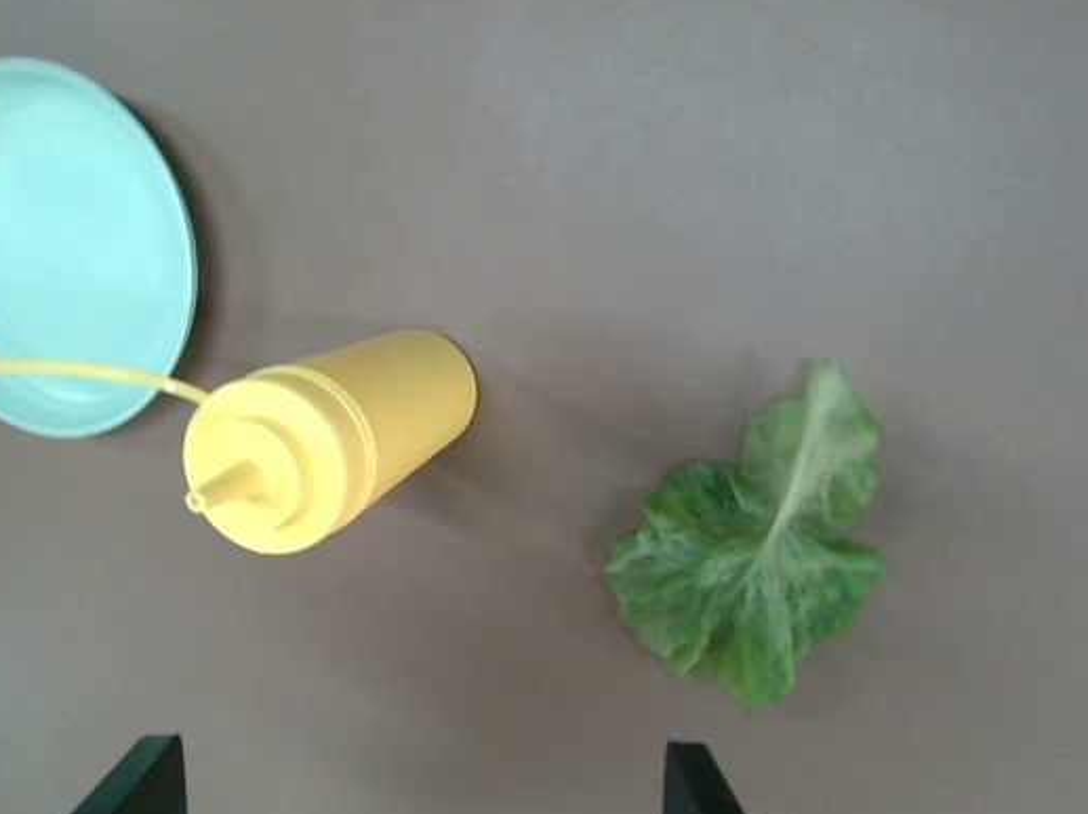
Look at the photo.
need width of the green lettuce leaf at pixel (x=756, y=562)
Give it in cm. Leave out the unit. 10.7
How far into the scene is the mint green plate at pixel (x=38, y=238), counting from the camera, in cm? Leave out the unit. 46.3
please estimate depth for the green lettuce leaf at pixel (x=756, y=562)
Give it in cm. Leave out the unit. 38.2
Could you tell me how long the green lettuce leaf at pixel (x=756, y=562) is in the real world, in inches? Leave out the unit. 6.0
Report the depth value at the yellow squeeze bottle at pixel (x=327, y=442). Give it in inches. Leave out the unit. 10.4
